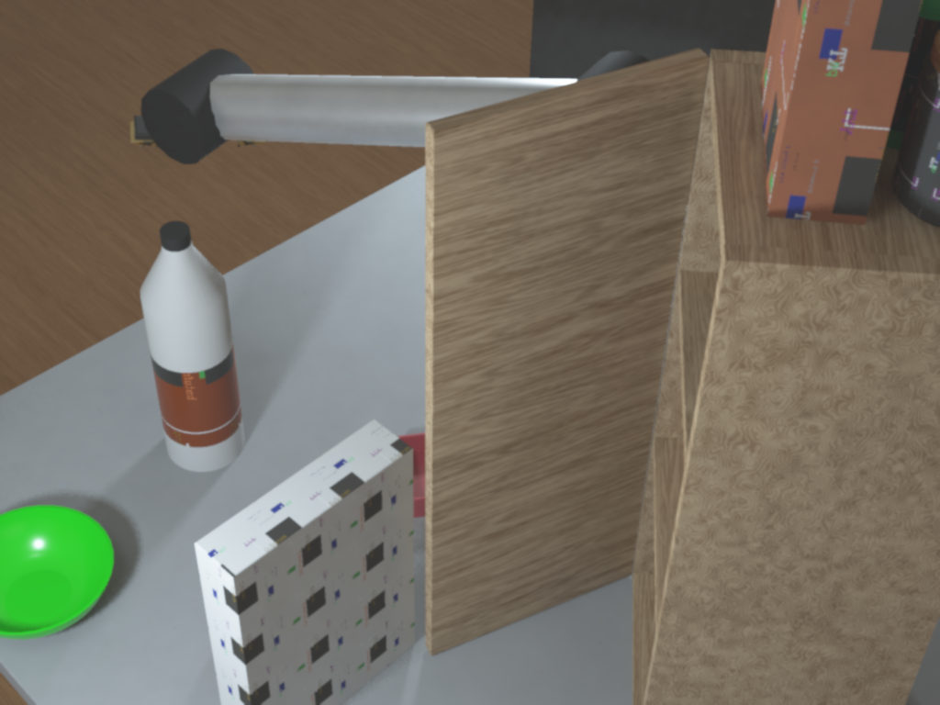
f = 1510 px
Operator: Say the depth of the bowl located at (50, 569). [meters] Return JSON.
Robot: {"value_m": 1.58}
Operator: Pick the nearer of pixel (934, 460) and the bottle located at (192, 354). Return JSON.
Robot: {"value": "pixel (934, 460)"}
Operator: I'm trying to figure out if the box located at (315, 577) or pixel (443, 66) is closer to the camera. Which? Return JSON.
Robot: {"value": "box located at (315, 577)"}
